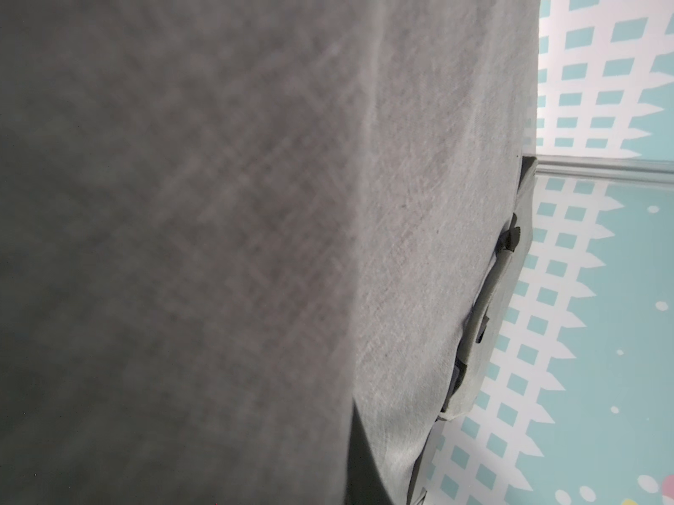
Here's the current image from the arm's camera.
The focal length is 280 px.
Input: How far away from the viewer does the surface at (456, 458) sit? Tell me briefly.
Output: 25 inches.
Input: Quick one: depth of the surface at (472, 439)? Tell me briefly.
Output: 24 inches from the camera.
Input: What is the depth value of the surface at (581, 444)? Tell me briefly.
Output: 21 inches.
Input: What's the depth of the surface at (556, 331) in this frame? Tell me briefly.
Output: The surface at (556, 331) sits about 24 inches away.
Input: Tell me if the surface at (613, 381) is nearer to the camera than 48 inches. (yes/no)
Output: Yes
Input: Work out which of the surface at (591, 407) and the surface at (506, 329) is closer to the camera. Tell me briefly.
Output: The surface at (591, 407) is nearer.
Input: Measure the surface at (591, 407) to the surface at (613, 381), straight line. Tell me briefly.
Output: Close to 2 inches.
